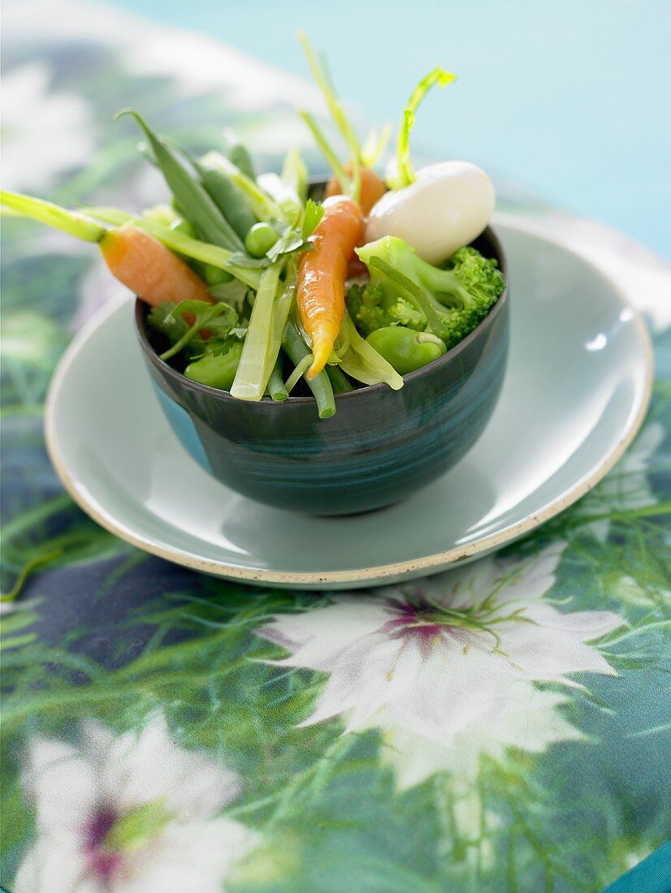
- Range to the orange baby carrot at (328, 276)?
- 447 millimeters
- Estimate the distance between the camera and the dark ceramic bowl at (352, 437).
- 435 millimeters
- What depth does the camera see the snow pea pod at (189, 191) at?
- 493 millimeters
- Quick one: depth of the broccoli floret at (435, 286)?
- 454 millimeters
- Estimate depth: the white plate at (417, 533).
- 479 millimeters
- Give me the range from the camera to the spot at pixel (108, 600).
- 496 millimeters
